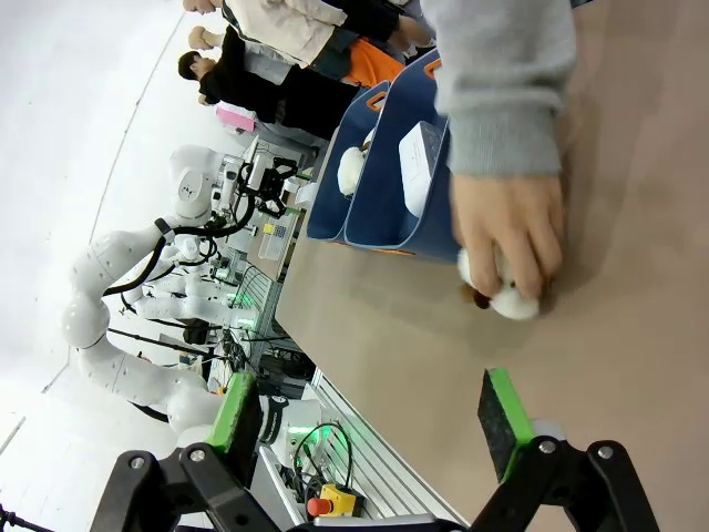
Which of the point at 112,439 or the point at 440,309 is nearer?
the point at 440,309

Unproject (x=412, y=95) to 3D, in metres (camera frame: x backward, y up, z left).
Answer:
(-0.578, 0.276, -0.088)

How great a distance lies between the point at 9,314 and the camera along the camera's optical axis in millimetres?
3894

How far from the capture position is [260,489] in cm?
112.8

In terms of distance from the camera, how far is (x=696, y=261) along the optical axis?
21.4cm

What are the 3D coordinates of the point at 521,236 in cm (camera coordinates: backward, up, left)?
(-30.2, 3.0, -13.2)

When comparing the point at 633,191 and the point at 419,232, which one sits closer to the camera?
the point at 633,191

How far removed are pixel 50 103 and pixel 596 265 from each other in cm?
620.1

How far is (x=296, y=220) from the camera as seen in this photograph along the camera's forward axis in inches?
79.20

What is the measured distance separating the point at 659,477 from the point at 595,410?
0.260ft

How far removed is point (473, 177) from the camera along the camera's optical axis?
12.07 inches

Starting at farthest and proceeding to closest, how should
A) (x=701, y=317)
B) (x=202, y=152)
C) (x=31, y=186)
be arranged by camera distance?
(x=31, y=186)
(x=202, y=152)
(x=701, y=317)

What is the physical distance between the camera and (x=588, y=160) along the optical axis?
0.328 meters

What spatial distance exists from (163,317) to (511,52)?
1.993m

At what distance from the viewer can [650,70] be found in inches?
10.53

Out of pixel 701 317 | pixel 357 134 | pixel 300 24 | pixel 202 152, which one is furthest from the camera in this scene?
pixel 300 24

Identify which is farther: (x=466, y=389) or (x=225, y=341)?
(x=225, y=341)

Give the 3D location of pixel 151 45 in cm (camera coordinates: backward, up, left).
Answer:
(-465.4, 331.5, 297.3)

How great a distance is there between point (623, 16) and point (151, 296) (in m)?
2.073

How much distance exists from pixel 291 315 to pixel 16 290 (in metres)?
5.238

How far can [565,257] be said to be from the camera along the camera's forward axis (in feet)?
1.092

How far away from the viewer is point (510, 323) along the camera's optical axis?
0.373m

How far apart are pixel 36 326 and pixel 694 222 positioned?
5980mm
